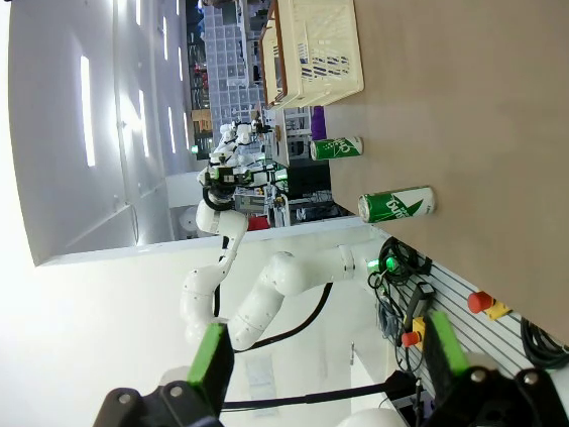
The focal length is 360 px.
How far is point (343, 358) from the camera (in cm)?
234.0
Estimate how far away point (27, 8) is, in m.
1.867
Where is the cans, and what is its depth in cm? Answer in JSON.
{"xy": [335, 147], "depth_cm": 93.6}
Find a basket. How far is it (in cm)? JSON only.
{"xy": [310, 50], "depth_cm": 82.6}
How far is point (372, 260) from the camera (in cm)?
111.4
